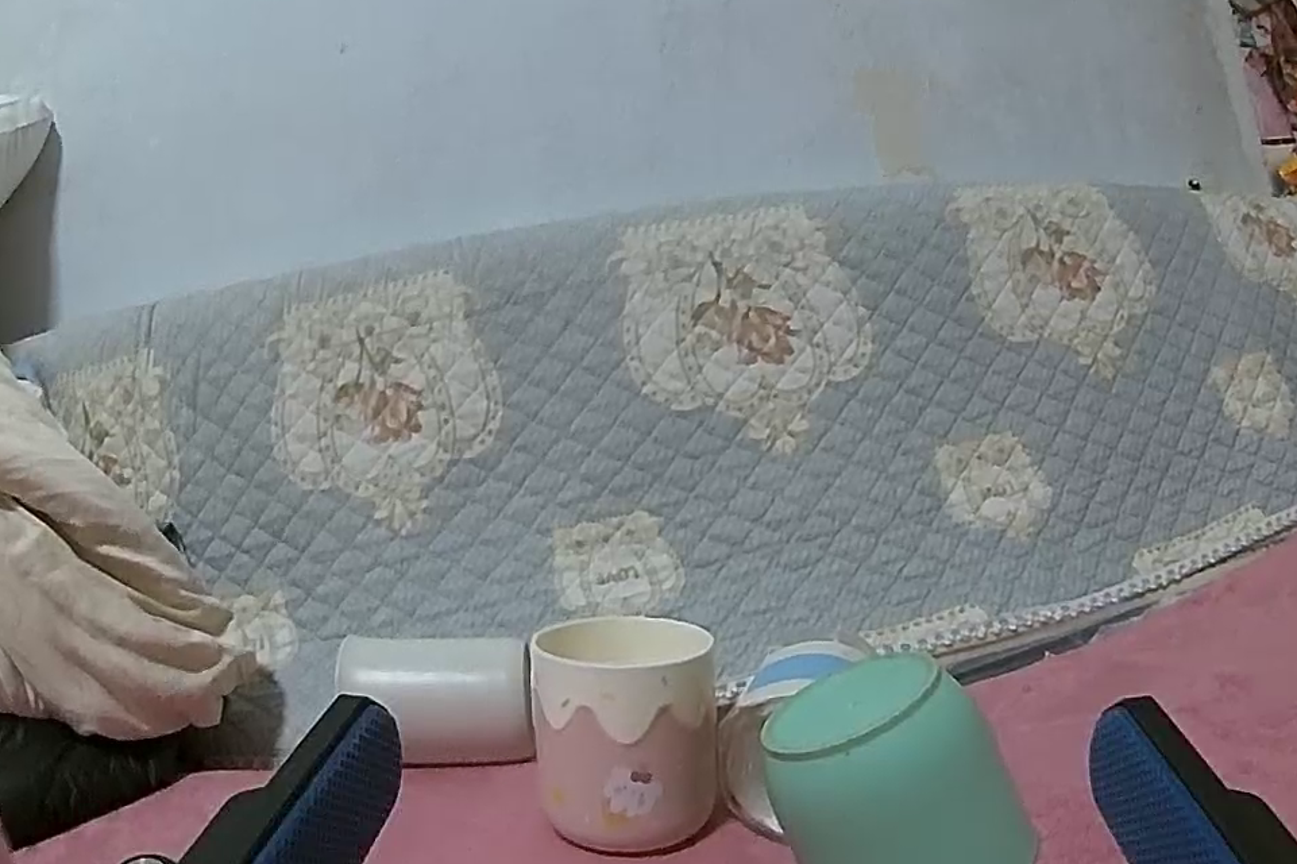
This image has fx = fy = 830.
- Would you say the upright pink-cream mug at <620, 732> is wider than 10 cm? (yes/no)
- no
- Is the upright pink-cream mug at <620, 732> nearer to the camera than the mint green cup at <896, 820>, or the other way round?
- Closer: the mint green cup
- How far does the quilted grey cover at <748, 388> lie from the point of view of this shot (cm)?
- Its depth is about 63 cm.
